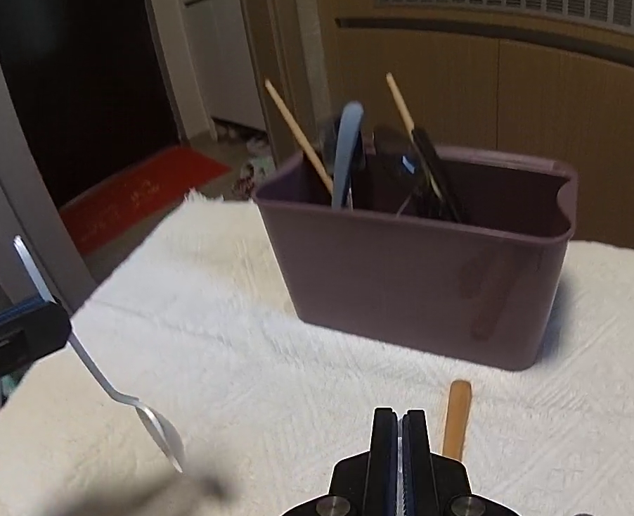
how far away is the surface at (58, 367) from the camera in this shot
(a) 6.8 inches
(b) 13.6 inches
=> (b)
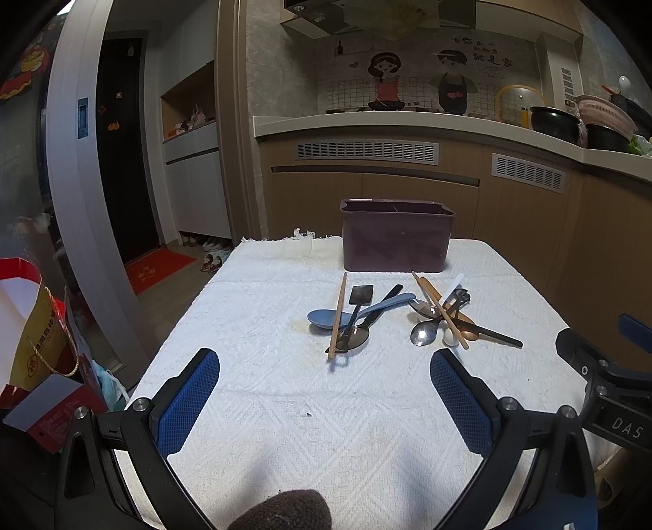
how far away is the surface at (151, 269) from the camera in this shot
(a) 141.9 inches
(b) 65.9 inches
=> (b)
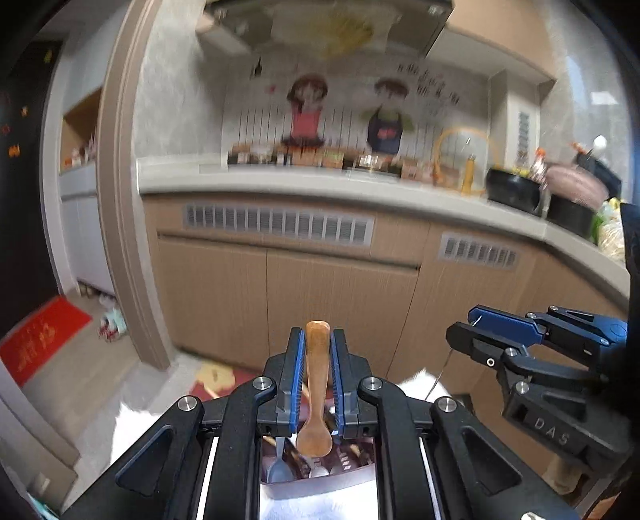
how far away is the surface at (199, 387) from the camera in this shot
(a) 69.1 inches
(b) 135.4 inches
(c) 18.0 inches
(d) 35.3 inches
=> (d)
